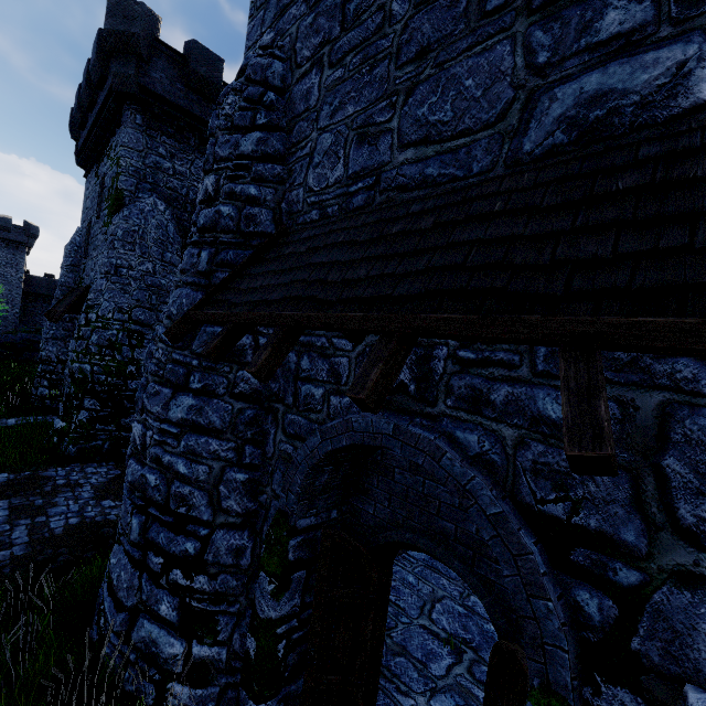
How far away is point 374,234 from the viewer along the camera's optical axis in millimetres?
3283

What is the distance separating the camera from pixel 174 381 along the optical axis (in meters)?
5.36

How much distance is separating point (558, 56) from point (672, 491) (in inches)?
123

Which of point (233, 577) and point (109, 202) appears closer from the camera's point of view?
point (233, 577)

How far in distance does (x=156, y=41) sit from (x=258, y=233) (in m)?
15.3

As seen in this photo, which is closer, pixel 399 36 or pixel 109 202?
pixel 399 36

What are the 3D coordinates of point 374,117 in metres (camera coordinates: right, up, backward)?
(0.25, 2.70, -4.05)

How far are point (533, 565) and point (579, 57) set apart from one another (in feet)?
12.0

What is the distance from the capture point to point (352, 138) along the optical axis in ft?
14.1

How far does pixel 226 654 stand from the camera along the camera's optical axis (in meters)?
4.72

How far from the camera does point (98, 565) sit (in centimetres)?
673

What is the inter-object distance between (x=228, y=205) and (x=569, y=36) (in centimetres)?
449

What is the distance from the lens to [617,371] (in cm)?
227

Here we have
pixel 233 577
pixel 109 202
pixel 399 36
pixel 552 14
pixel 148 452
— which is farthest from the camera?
pixel 109 202

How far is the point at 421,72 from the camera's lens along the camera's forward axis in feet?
11.9

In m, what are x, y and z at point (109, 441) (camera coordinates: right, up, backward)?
(-9.11, -3.33, -13.23)

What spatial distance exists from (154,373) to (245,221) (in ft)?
9.16

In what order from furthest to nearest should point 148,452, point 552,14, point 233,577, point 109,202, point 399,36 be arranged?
point 109,202 → point 148,452 → point 233,577 → point 399,36 → point 552,14

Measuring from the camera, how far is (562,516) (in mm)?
2416

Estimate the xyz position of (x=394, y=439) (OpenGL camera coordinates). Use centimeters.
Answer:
(39, -82, -336)

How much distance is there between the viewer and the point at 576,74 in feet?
8.50

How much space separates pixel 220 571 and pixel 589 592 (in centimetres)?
447

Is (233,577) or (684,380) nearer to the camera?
(684,380)
